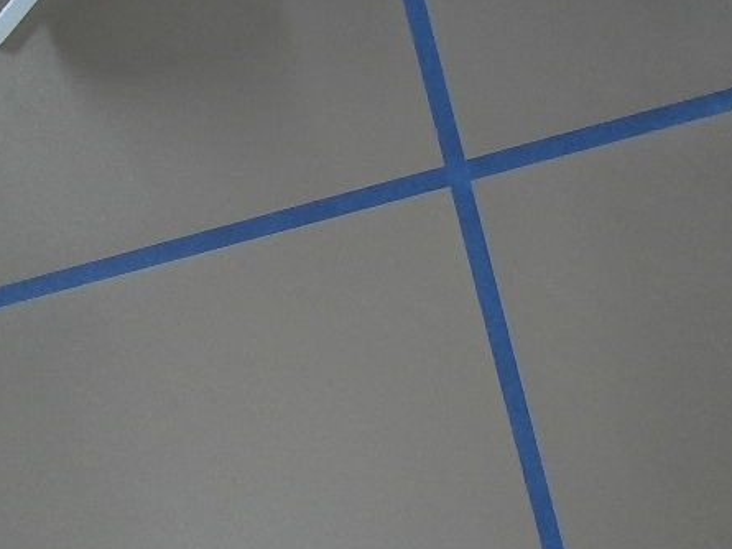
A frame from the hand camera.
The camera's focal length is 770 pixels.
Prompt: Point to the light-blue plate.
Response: This image doesn't seem to have a light-blue plate in it.

Prompt: At which pixel can you see the tape crossing, and how far away, in millimetres?
Response: [458, 170], 360 millimetres

Prompt: What's the z-distance of the spot at [226, 51] from the camera? Reply in plain English.
Response: It's 372 millimetres away.

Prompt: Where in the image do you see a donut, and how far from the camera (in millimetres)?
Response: I don't see a donut.

